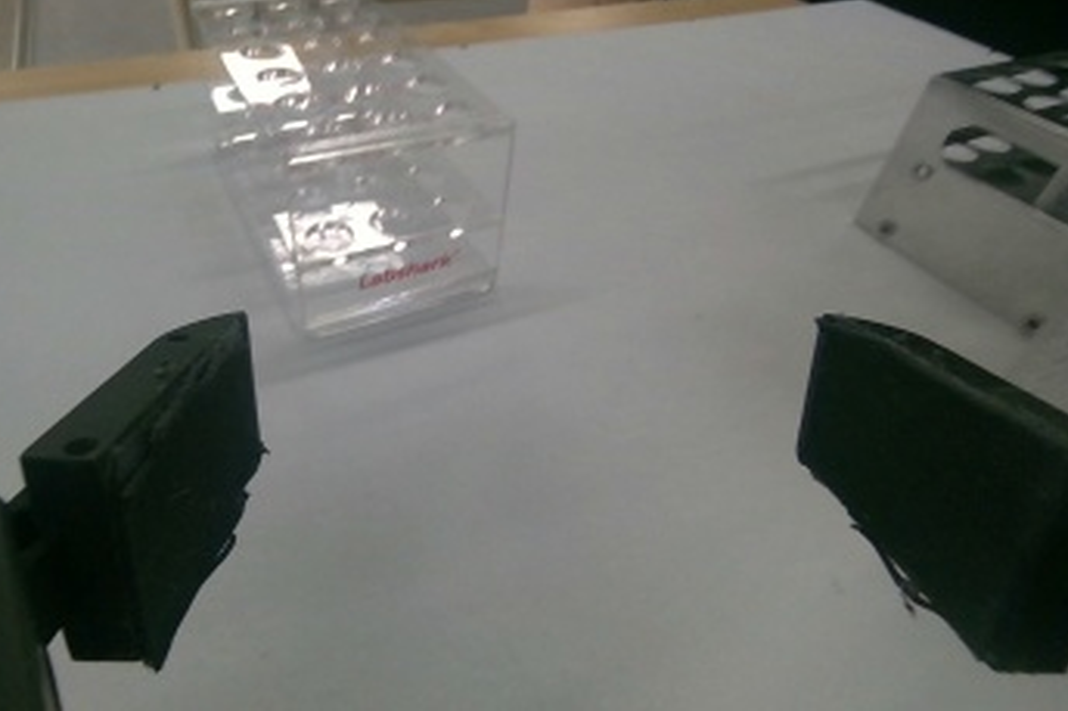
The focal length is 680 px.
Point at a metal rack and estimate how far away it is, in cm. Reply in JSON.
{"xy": [1013, 200], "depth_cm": 26.5}
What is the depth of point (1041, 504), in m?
0.07
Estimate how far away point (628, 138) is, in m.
0.38
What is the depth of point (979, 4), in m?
1.03
